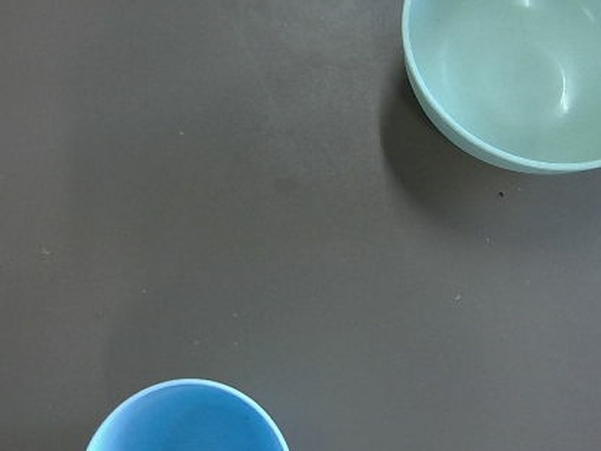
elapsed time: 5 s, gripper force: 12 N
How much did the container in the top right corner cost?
Can't tell from the photo.
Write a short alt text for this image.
Two round containers, one pale green and one blue, at opposite corners of a grey surface.
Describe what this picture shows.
A pale green bowl and a blue cup-like container, both cut off by the frame, sit on a plain dark grey surface.
Estimate depth: the green bowl located at (551, 38). In millimetres, please. A rough figure will do.
352 millimetres.
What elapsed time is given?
The elapsed time is 5 s.
